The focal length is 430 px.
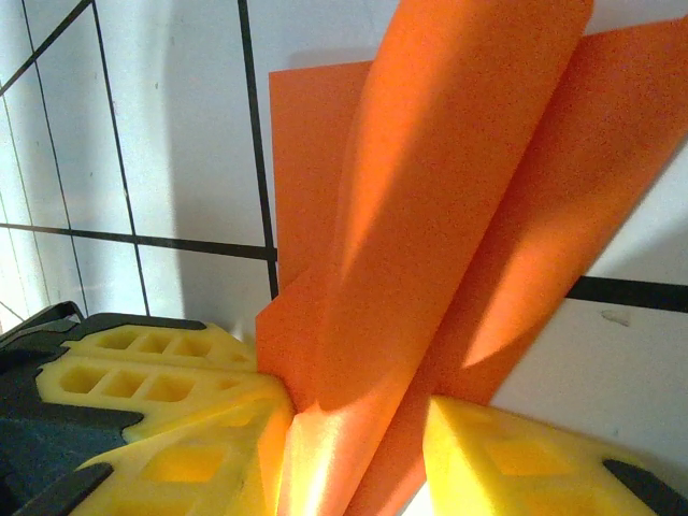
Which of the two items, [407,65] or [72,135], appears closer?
[407,65]

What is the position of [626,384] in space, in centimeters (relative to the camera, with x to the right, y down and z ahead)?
(4.4, 1.9, 6.6)

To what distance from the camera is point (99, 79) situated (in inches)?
7.13

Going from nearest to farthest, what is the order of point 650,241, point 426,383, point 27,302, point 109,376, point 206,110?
point 650,241 < point 426,383 < point 109,376 < point 206,110 < point 27,302

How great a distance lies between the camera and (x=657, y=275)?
6.0 centimetres

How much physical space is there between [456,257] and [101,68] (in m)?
0.18

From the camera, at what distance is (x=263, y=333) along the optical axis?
0.11 m

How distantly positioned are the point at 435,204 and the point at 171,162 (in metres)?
0.12

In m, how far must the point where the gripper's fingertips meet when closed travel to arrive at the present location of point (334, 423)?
0.005

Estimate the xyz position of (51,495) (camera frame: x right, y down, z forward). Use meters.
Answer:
(-0.040, 0.032, 0.058)

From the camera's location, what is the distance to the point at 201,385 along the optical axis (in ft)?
0.36

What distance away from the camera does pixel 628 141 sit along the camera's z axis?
0.183 feet

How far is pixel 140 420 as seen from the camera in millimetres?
94

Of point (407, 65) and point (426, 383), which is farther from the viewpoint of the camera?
point (426, 383)

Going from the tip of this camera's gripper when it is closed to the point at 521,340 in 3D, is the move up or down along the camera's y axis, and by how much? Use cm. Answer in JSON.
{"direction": "up", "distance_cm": 2.1}

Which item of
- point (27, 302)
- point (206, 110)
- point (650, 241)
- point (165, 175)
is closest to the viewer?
point (650, 241)

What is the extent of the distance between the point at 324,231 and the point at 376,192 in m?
0.03

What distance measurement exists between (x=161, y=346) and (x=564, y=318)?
0.11m

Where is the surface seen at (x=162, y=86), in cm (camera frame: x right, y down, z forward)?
(-6.2, -6.1, 14.5)

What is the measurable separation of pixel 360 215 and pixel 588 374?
0.05 m

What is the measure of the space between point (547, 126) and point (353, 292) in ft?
0.14

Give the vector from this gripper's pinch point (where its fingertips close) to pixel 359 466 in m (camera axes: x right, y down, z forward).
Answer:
(0.002, 0.012, 0.004)

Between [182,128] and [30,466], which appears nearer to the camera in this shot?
[30,466]

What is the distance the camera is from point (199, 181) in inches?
5.56

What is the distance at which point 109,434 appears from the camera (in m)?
0.09

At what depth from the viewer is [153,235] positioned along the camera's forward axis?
0.576 ft

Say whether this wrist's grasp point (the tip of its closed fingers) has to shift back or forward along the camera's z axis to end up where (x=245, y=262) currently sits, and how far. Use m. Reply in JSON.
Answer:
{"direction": "forward", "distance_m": 0.039}
